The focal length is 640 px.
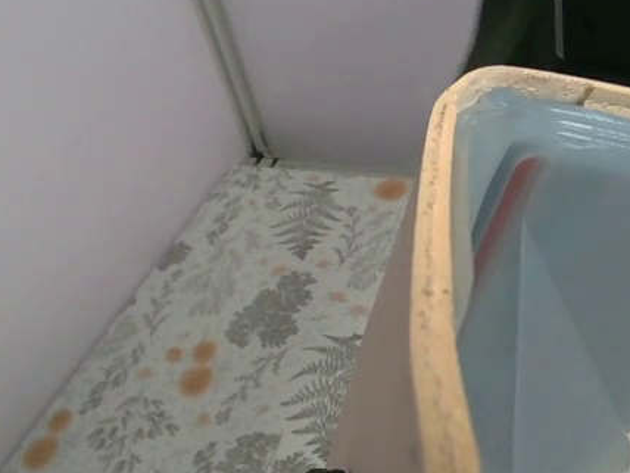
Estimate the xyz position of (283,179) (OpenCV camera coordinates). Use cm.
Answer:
(-4.5, -8.3, 95.1)

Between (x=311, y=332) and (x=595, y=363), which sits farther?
(x=311, y=332)

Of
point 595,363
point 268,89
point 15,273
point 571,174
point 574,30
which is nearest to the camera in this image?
point 571,174

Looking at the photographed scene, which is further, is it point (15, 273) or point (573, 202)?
point (15, 273)

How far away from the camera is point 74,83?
72.5cm

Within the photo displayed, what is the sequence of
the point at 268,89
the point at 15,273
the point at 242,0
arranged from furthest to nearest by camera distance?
the point at 268,89 > the point at 242,0 > the point at 15,273

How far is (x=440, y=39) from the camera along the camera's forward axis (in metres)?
0.803

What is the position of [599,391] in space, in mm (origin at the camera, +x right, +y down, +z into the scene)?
(67, 36, 144)

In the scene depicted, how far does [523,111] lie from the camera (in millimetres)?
102

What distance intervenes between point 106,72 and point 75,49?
0.050 m

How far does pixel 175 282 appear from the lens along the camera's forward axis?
843 millimetres

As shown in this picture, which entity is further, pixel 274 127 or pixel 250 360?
pixel 274 127

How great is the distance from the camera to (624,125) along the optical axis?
0.341 feet

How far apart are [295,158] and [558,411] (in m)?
0.906

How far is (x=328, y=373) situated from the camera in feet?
2.212

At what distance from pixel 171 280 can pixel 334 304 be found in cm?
23.4

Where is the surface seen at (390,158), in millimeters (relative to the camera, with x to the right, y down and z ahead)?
(115, -116, 963)

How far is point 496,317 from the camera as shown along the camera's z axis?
12.7cm

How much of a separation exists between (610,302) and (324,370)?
1.875ft

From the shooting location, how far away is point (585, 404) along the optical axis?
5.77 inches

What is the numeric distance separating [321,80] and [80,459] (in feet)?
1.899

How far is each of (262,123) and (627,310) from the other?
3.045 ft

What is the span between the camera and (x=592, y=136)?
0.339ft
